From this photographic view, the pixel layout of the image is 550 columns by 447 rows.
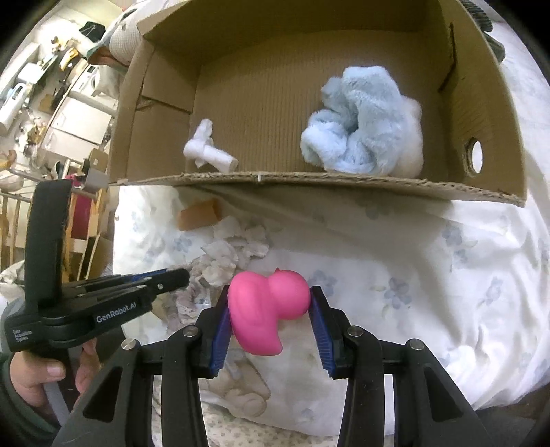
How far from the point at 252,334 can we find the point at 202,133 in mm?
201

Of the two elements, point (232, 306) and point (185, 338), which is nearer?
point (185, 338)

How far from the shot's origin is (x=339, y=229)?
0.14m

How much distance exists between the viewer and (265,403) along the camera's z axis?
15.0 cm

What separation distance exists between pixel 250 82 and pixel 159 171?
5.41 inches

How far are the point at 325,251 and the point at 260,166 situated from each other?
0.10 metres

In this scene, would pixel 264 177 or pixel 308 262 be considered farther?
pixel 308 262

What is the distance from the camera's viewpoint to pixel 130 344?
63 mm

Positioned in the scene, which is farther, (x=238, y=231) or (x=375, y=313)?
(x=238, y=231)

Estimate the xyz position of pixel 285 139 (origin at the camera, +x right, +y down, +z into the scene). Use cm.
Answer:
(1.1, -8.7, 17.2)

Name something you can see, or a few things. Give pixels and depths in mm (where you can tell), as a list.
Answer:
- quilt [412,275]: 121 mm
- pink rubber duck [266,309]: 96 mm
- open cardboard box [309,182]
- fluffy light-blue cloth [361,124]: 106 mm
- scrunchies [226,254]: 158 mm

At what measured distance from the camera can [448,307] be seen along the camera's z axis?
102 mm

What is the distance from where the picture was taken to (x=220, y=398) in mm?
172

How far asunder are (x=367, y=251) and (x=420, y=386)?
0.11m

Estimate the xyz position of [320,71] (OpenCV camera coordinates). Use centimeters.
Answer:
(4.4, -15.5, 14.8)

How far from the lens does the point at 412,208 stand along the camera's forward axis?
11.7 cm

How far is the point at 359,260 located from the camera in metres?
0.14

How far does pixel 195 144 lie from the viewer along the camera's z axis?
184 mm
